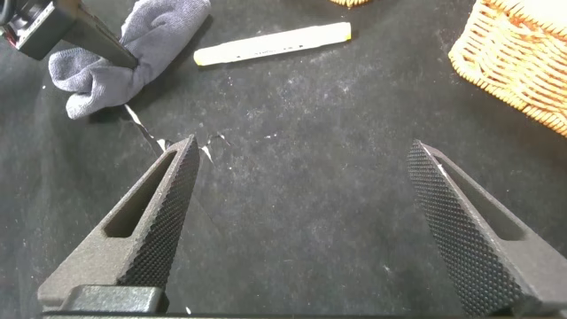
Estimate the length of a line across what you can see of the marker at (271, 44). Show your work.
True size ≈ 15.4 cm
Endpoints: (194, 58), (351, 30)
Size in the image = sqrt((351 - 194)^2 + (58 - 30)^2) = 159 px
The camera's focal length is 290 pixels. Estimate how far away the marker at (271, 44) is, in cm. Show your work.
Distance from the camera = focal length * true size / size in the image = 290 * 15.4 / 159 = 28.1 cm
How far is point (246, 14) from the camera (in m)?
0.31
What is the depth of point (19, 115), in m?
0.34
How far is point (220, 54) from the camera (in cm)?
28.3
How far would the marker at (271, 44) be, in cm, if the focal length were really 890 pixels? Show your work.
Distance from the camera = focal length * true size / size in the image = 890 * 15.4 / 159 = 86.2 cm
